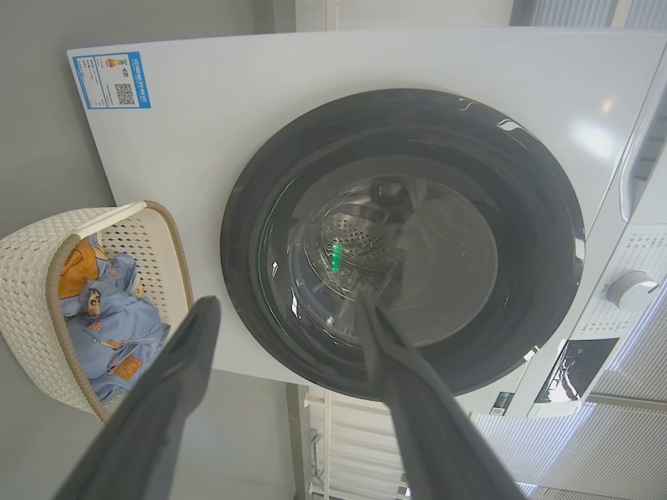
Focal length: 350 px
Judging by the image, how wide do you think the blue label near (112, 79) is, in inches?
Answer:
2.6 inches
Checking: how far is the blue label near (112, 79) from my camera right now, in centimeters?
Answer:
44.1 centimeters
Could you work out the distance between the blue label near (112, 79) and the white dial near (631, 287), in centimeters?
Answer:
69.3 centimeters
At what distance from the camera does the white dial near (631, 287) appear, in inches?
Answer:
15.9 inches
